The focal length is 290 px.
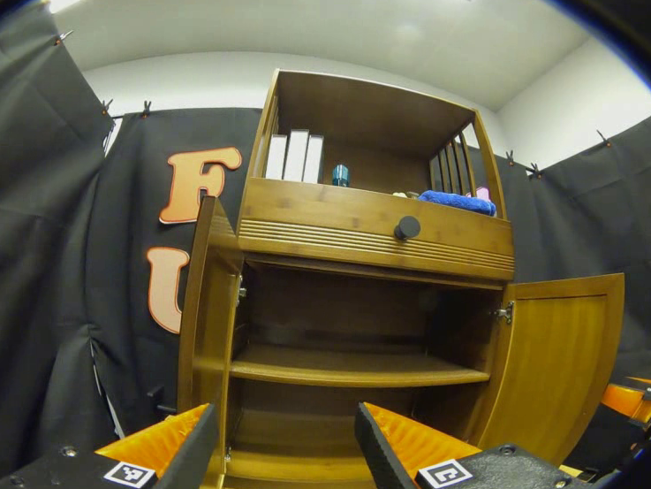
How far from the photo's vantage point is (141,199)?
85.8cm

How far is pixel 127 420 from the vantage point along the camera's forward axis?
705 millimetres

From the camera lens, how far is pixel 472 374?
503 mm

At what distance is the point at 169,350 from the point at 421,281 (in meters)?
0.835

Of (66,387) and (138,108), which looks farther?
(138,108)

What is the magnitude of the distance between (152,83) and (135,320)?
1499 millimetres

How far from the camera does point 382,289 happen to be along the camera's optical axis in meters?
0.815

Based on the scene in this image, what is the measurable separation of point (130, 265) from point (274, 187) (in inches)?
27.62

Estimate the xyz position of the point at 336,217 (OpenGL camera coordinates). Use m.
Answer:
(0.019, 0.053, -0.495)

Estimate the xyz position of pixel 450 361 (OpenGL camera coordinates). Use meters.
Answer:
(0.348, -0.343, -0.652)

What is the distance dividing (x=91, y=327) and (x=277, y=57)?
203.0cm

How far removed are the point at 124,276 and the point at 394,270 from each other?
89.0 cm

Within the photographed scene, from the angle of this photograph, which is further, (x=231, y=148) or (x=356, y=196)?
(x=231, y=148)

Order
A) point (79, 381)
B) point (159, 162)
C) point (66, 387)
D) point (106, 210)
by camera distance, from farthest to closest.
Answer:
1. point (159, 162)
2. point (106, 210)
3. point (79, 381)
4. point (66, 387)

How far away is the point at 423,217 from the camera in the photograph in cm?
52.4

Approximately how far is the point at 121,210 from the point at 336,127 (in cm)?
83.2

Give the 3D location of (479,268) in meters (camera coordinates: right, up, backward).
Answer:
(0.310, -0.046, -0.507)

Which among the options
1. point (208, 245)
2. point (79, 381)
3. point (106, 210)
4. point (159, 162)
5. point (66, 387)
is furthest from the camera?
point (159, 162)

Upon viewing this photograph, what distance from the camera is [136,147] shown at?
35.53 inches

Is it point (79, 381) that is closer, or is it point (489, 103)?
point (79, 381)

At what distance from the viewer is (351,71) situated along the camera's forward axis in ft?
5.672

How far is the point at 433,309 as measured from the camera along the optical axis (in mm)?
818

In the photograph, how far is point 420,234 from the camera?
0.511 meters
